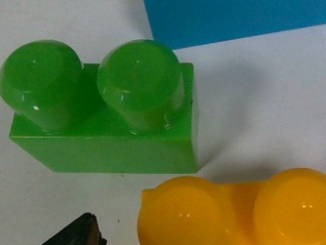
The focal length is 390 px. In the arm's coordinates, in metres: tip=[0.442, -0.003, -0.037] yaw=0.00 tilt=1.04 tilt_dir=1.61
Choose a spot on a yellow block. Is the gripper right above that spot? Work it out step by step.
Yellow block: pixel (244, 228)
Going straight down, the gripper lands at: (257, 230)
Offset right in the image ~ -0.003 m
Offset up in the image ~ 0.004 m
Image right, in the arm's axes = (cos(yaw), sin(yaw)) = (cos(0.00), sin(0.00)) = (1.000, 0.000)
Image up, in the arm's axes = (-sin(yaw), cos(yaw)) = (0.000, 1.000)
Move = offset right * image right + offset up * image up = -0.003 * (1.000, 0.000) + 0.004 * (0.000, 1.000) = (-0.003, 0.004) m
Goal = tip + move = (0.442, -0.003) + (-0.003, 0.004) = (0.439, 0.001) m
Distance to move = sqrt((-0.003)**2 + 0.004**2) = 0.005 m
Lined up (within 0.02 m)? 0.005 < 0.02, so yes
